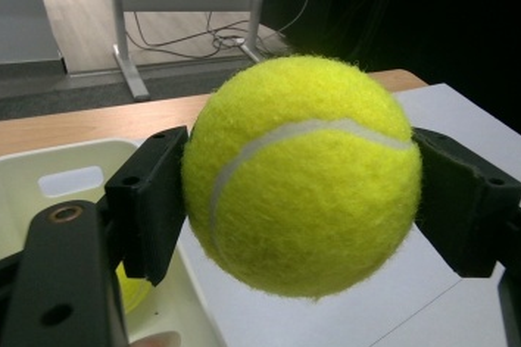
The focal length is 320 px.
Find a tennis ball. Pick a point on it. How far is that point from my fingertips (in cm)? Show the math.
Where the fingertips would meet: at (289, 162), depth ≈ 10.8 cm
Tennis ball: at (302, 177), depth ≈ 7.4 cm
Ahead = object depth − fingertip depth = 7.4 − 10.8 = -3.4 cm
Right of the fingertips ≈ 0.2 cm
Down from the fingertips ≈ 0.5 cm
Straight-line distance = √(ahead² + right² + down²) = √((-3.4)² + 0.2² + 0.5²) = 3.4 cm
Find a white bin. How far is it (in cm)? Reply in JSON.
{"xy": [8, 183], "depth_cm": 21.8}
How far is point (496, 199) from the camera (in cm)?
7.4
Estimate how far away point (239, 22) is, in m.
2.680
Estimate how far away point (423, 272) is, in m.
0.320
